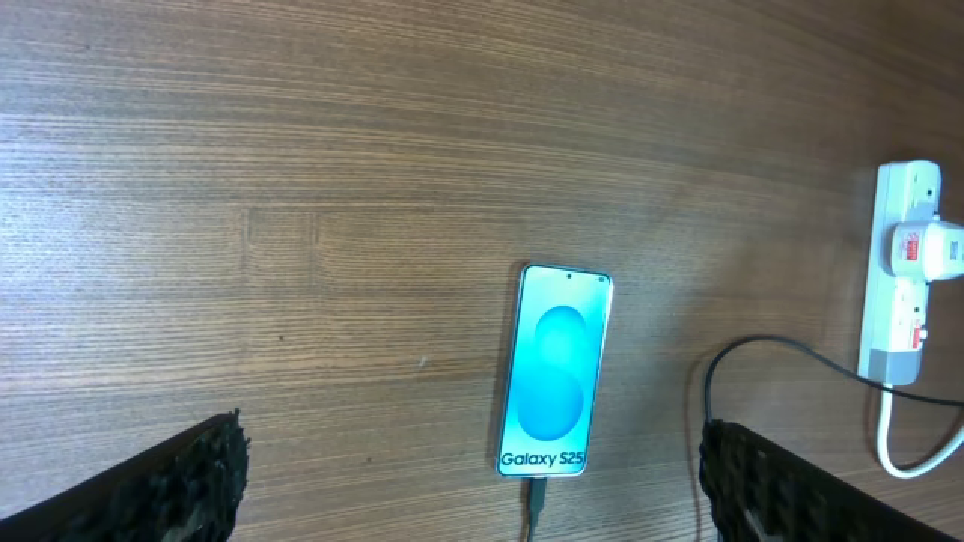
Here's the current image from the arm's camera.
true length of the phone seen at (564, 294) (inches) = 5.8
